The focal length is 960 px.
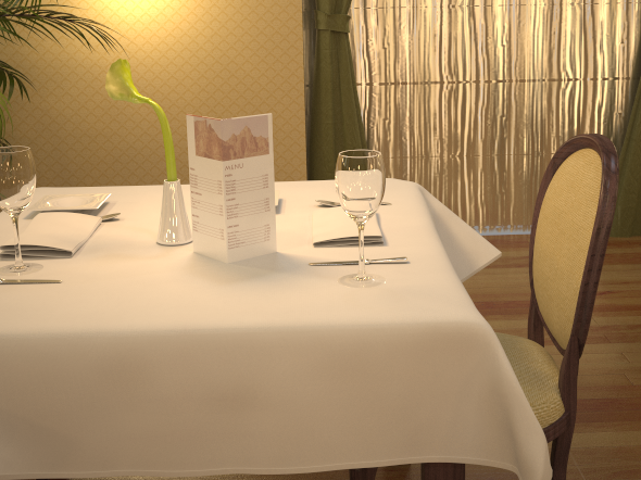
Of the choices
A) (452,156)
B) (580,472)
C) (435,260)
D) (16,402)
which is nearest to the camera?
(16,402)

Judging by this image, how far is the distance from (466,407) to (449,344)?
0.37 ft

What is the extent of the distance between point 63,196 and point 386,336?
1.13 meters

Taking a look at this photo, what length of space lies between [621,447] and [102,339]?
1.70m

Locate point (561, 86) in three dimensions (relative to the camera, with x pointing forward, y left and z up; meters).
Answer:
(4.72, -1.20, 0.76)

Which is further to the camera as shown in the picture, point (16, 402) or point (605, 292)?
point (605, 292)

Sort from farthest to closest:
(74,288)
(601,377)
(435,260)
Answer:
(601,377), (435,260), (74,288)

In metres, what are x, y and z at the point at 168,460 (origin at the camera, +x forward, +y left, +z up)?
(1.55, 0.24, -0.35)

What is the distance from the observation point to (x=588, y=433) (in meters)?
2.76

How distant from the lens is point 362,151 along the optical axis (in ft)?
5.52

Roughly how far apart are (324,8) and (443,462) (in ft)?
10.6

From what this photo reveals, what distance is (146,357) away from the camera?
4.94ft

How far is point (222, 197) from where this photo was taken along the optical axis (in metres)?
1.80

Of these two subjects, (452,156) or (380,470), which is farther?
(452,156)

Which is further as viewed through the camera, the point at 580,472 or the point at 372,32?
the point at 372,32

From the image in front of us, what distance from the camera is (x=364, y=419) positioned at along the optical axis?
154 centimetres

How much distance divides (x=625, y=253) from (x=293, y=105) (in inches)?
67.2

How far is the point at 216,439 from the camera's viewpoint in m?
1.54

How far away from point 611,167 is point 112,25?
315 centimetres

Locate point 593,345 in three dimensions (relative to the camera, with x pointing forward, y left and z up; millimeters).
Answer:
(3396, -962, -372)

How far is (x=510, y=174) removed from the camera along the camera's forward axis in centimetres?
484

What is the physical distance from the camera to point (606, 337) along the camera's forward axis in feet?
11.4

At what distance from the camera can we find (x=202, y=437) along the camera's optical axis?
1.54 m
